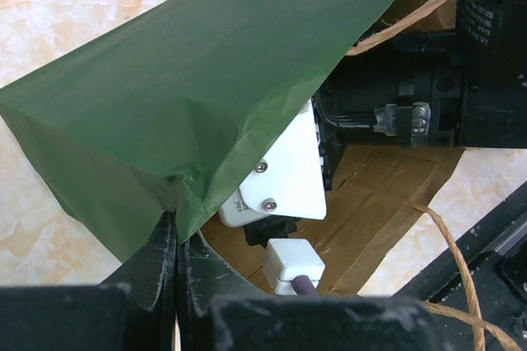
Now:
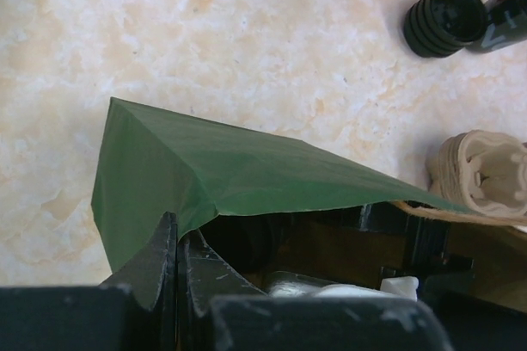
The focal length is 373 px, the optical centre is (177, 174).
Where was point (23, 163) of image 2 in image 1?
out of view
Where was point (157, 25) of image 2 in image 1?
[90, 37]
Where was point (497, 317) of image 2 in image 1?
moved
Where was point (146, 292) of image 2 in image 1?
on the gripper
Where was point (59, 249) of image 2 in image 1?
hidden
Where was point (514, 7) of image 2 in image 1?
out of view
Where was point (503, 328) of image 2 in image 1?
moved
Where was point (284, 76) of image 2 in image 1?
hidden
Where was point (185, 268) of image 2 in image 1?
on the gripper
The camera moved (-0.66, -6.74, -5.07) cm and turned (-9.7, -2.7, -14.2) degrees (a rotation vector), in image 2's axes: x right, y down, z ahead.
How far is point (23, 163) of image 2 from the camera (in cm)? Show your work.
In image 1: out of view, so can't triangulate
Depth: about 40.6 cm
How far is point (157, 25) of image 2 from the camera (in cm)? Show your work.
In image 1: (90, 37)
Lens distortion: small
Without the rotation = (90, 37) rotated by (9.7, 2.7, 14.2) degrees = (149, -55)
Parallax in y = -55 - 25 = -80 px
Pixels from centre = -55 - 174 = -229 px
Depth = (focal length * move down - pixels from centre * move ahead) / parallax = (373 * (-6.74) - (-229) * (-5.07)) / (-80) = (-2514.02 - 1161.03) / (-80) = -3675.05 / (-80) = 45.9 cm
